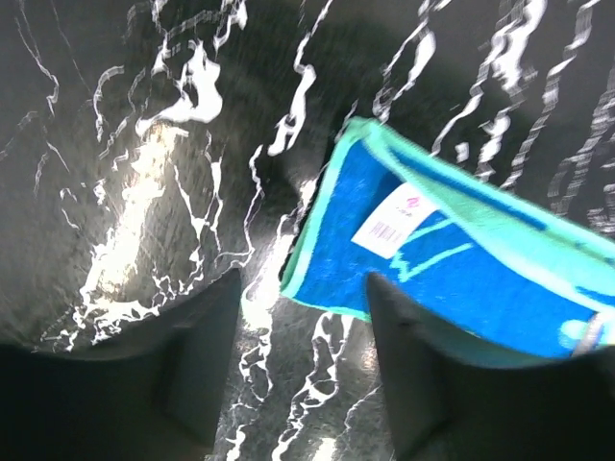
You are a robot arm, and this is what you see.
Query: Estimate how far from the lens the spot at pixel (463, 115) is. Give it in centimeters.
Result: Its depth is about 23.3 cm.
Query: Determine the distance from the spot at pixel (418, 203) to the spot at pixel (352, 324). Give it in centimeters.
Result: Close to 9.3 cm.
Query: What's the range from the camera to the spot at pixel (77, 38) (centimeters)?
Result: Somewhere near 18.8 cm.
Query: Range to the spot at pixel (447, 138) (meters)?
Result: It's 0.235 m away.
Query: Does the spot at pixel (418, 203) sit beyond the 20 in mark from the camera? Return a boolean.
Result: false
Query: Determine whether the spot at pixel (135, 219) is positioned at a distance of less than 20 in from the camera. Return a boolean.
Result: true
